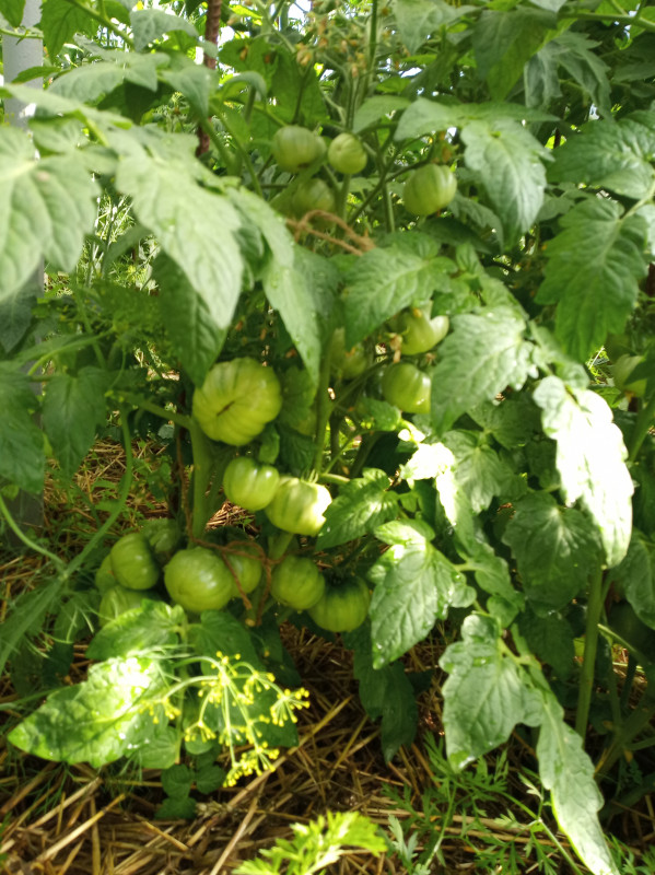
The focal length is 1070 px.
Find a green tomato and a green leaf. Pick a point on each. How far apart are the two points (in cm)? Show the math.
Green tomato: at (237, 400), depth ≈ 84.9 cm
Green leaf: at (591, 459), depth ≈ 79.4 cm
Gap across the image ≈ 27.1 cm
Depth gap = 84.9 - 79.4 = 5.5 cm
Distance = sqrt(gap across the image^2 + depth gap^2) = sqrt(27.1^2 + 5.5^2) = 27.7 cm
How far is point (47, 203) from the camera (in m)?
0.618
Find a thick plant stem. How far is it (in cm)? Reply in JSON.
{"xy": [588, 653], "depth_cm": 97.0}
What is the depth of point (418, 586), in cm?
82.0
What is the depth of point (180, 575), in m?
0.894
